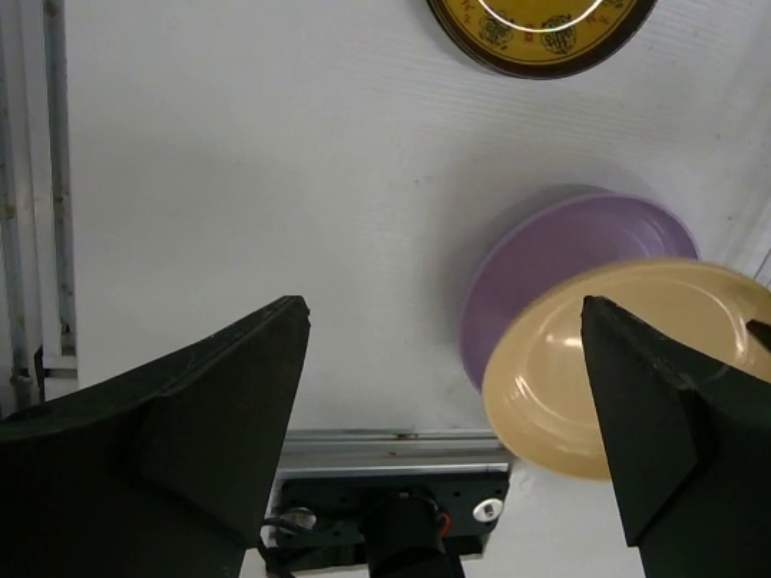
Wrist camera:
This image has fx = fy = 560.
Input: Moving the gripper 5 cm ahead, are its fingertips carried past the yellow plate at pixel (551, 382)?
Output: No.
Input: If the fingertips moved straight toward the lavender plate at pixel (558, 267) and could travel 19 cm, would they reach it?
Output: No.
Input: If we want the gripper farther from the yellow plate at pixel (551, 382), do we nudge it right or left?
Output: left
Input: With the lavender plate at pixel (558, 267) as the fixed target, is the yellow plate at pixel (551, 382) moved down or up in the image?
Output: up
